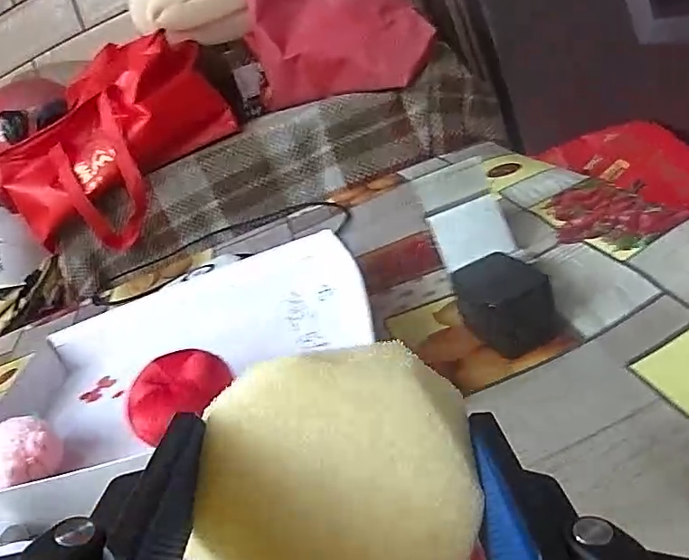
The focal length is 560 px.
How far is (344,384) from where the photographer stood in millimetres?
118

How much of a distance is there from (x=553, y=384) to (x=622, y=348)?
4.2 centimetres

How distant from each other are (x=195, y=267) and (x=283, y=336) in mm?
301

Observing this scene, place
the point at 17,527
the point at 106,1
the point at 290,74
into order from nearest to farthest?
the point at 17,527, the point at 290,74, the point at 106,1

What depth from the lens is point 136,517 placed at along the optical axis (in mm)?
79

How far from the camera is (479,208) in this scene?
407 mm

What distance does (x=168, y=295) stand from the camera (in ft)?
1.579

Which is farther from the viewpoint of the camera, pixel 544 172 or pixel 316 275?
pixel 544 172

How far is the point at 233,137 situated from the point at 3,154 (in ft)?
1.293

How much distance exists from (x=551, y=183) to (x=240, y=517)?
1.526 ft

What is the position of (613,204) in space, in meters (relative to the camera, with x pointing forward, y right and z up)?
(0.399, 0.210, 0.058)

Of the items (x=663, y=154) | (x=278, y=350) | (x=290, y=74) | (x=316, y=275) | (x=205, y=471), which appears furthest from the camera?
(x=290, y=74)

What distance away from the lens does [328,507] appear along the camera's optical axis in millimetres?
100

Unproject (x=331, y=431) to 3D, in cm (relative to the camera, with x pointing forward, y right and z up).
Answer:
(11.0, -0.3, -3.0)

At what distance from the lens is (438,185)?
1.329 ft

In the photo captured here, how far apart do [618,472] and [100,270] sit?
81.9 cm

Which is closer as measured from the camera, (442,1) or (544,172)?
(544,172)

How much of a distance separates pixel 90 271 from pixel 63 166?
176mm

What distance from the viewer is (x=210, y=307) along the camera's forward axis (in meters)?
0.483

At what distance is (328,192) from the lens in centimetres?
80.4

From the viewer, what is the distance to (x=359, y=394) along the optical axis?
116 millimetres

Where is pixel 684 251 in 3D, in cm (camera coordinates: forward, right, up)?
(29.9, 20.9, 1.8)

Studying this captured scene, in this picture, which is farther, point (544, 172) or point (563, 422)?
point (544, 172)
